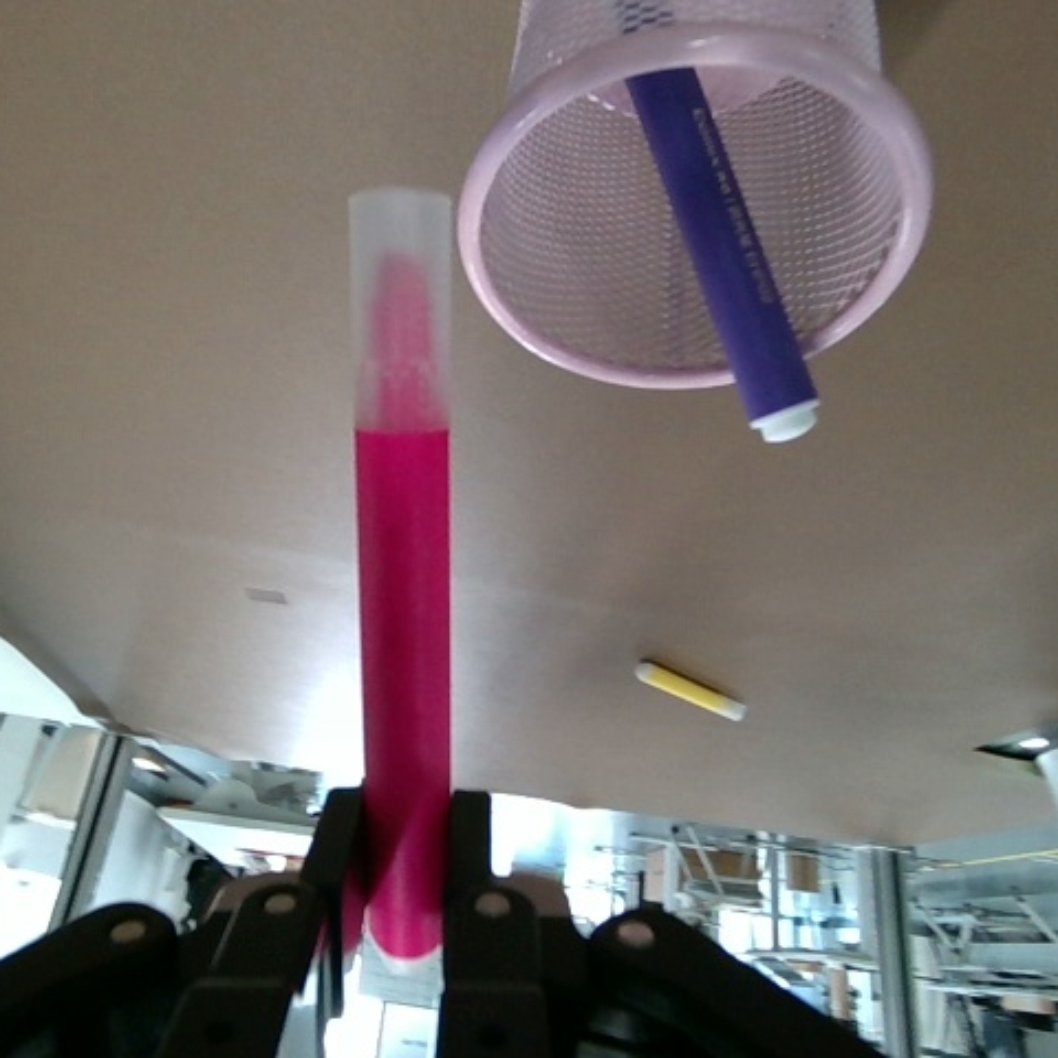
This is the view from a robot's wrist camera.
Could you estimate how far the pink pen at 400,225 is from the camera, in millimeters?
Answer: 123 millimeters
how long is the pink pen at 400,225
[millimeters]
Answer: 124 millimeters
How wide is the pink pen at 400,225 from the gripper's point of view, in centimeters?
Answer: 1.4 centimeters
